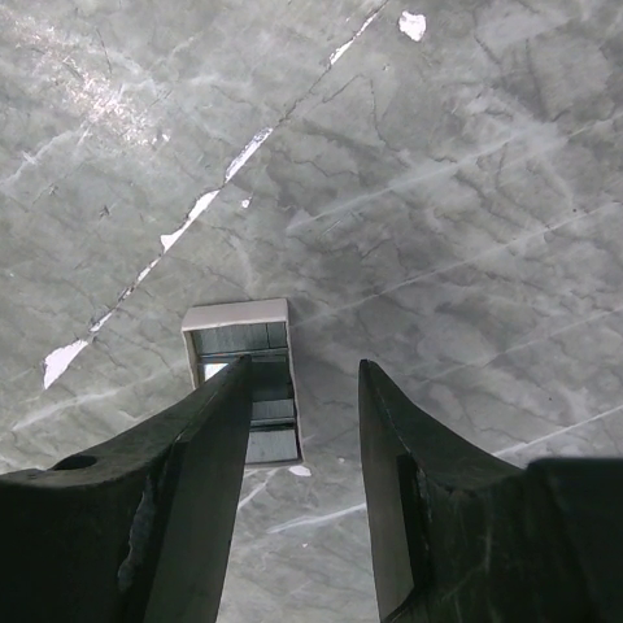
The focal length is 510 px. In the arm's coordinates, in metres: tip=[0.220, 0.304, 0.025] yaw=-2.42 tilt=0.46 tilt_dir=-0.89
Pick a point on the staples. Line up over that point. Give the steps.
Staples: at (238, 342)
Where the gripper would land: (303, 351)
Gap right in the image ≈ -0.020 m
Gap up in the image ≈ 0.008 m
Image right, in the arm's axes = (cos(yaw), sin(yaw)) = (cos(-2.42), sin(-2.42)) = (-0.751, -0.661)
Image up, in the arm's axes = (-sin(yaw), cos(yaw)) = (0.661, -0.751)
Move = gap right × image right + gap up × image up = -0.020 × (-0.751, -0.661) + 0.008 × (0.661, -0.751) = (0.020, 0.007) m
New position = tip + move = (0.220, 0.304) + (0.020, 0.007) = (0.240, 0.311) m
Length of the move = √(0.020² + 0.007²) = 0.021 m
Already lined up (within 0.02 m)? 0.021 ≥ 0.02, so no
